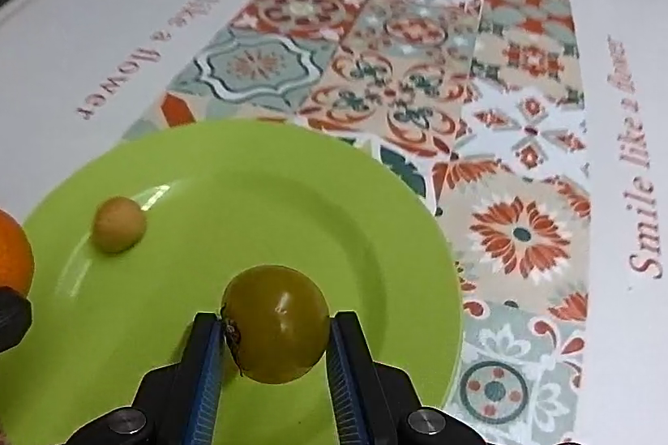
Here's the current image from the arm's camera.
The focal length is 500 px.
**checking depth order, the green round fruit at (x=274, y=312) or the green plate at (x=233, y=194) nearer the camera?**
the green round fruit

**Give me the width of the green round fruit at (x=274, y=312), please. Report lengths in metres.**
0.025 m

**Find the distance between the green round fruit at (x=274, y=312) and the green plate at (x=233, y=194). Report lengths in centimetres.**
16.2 cm

